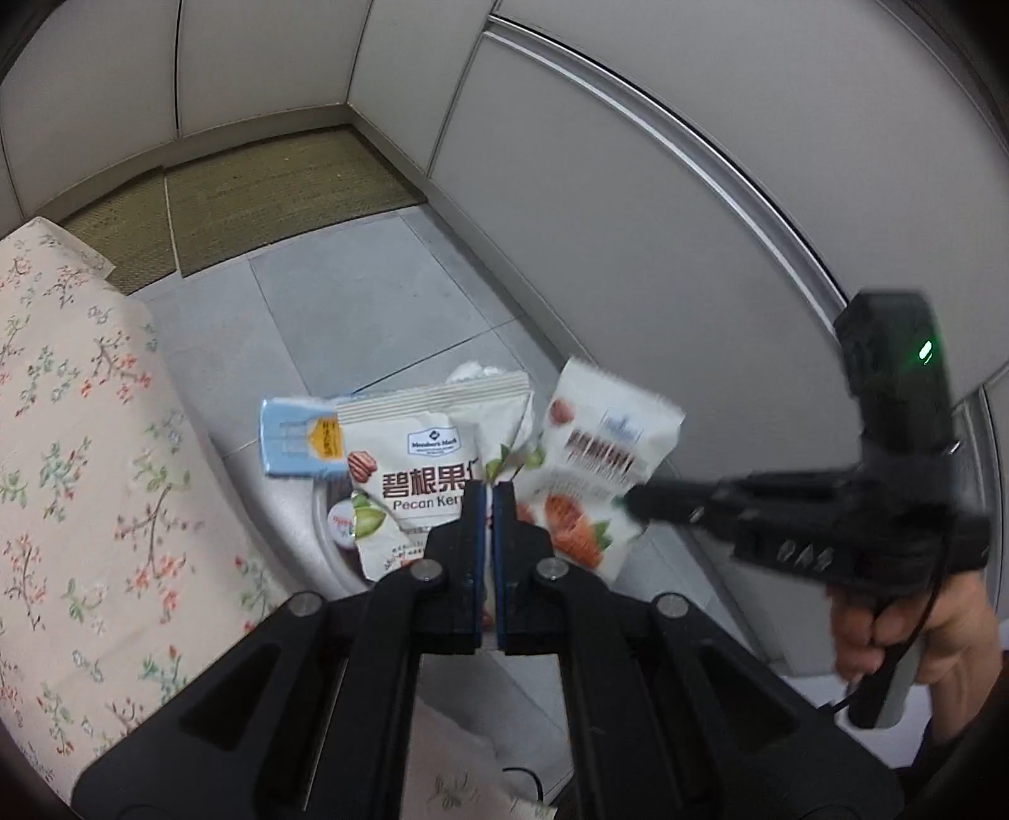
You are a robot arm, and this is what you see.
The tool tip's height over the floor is 13 inches.
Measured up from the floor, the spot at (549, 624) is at 15 inches.
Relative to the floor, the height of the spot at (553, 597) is 15 inches.
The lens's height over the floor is 18 inches.
